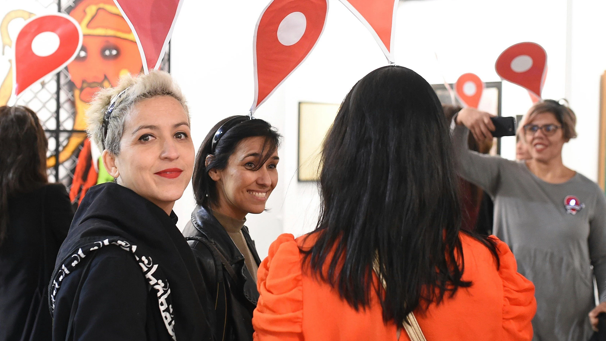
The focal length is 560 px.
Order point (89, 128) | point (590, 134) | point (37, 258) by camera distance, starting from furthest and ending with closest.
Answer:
point (590, 134)
point (37, 258)
point (89, 128)

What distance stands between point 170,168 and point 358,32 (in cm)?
365

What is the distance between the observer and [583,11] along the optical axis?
135 inches

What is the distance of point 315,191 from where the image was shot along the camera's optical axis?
4.30m

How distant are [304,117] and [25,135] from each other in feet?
7.30

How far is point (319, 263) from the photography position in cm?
104

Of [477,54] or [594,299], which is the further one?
[477,54]

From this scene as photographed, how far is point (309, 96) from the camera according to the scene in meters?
4.28

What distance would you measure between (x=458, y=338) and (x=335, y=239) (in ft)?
0.95

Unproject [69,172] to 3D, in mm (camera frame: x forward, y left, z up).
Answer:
(3137, 1309, -13)

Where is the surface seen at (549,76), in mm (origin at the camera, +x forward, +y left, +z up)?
(3468, -1509, 574)

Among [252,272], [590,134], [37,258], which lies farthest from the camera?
[590,134]

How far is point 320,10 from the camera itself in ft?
7.48

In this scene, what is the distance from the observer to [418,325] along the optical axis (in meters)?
1.04

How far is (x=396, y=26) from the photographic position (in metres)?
4.73

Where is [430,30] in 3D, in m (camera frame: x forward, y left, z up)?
(5.02, -1.14, 1.25)

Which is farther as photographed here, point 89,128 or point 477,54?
point 477,54

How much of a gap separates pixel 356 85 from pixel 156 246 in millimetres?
542

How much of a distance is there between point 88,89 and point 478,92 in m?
2.83

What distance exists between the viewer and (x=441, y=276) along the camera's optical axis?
3.42ft

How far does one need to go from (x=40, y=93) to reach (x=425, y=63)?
330 centimetres

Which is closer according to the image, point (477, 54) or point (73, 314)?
point (73, 314)

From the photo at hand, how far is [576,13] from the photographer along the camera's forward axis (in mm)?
3443
